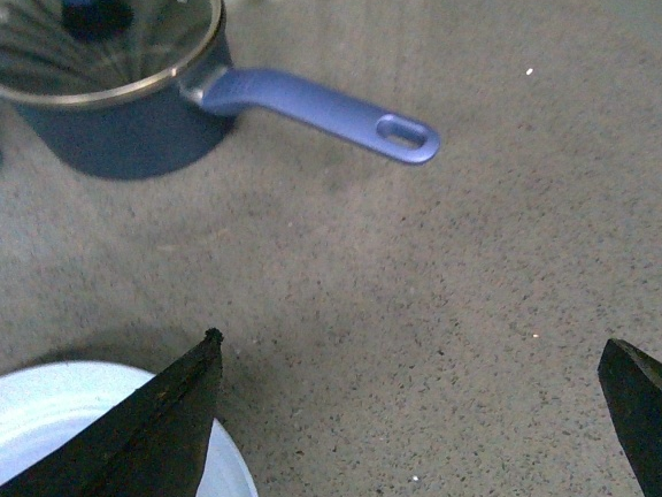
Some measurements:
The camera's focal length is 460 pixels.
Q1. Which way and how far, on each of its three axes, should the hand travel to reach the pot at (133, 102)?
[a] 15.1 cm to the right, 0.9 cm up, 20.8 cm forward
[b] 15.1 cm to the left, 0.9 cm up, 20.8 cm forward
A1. b

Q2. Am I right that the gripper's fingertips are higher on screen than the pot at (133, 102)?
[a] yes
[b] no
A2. b

